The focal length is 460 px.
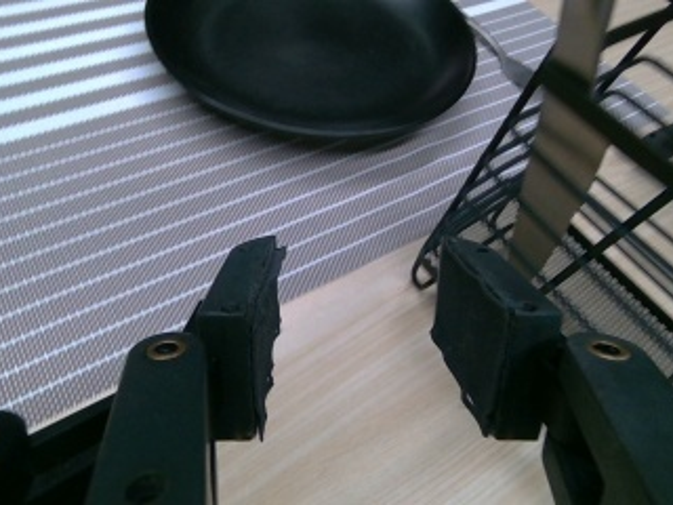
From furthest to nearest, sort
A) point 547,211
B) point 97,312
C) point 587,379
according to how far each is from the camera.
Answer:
1. point 97,312
2. point 547,211
3. point 587,379

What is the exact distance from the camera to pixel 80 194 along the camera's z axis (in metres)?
0.228

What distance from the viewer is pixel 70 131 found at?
0.813 feet

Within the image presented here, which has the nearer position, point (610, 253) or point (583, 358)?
point (583, 358)

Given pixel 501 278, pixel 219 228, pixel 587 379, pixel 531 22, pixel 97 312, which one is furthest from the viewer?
pixel 531 22

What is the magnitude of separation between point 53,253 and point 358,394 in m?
0.155

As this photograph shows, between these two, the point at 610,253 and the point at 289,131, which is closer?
the point at 289,131

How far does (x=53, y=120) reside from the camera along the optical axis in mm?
250

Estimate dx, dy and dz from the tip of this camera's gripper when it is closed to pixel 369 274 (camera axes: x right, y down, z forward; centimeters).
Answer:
(1.0, 0.4, 11.6)

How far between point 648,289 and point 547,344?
22.9 centimetres

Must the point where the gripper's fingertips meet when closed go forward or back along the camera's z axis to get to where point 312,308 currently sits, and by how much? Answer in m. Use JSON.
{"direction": "forward", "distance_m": 0.102}

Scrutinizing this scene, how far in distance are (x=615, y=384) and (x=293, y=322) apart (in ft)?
0.523

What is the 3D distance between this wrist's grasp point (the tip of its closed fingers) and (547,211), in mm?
81

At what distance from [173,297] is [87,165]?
0.094 metres

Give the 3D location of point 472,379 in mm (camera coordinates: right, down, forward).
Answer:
(25, 24, 87)

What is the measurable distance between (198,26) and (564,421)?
0.310m

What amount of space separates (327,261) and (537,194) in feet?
0.350

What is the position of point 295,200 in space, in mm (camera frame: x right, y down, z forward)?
(-22, -28, 247)

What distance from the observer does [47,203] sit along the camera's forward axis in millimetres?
222

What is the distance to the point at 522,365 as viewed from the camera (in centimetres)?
7.7

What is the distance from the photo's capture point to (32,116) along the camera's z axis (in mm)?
249

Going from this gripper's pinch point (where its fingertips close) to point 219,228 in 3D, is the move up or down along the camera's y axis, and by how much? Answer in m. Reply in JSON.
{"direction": "up", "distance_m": 0.020}

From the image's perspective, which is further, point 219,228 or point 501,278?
point 219,228

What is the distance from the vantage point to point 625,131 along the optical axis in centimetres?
11.3

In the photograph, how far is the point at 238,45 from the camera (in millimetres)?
295

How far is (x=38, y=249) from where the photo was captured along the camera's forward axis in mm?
209

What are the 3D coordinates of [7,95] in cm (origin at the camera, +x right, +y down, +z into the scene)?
(-19.0, -9.0, 25.5)
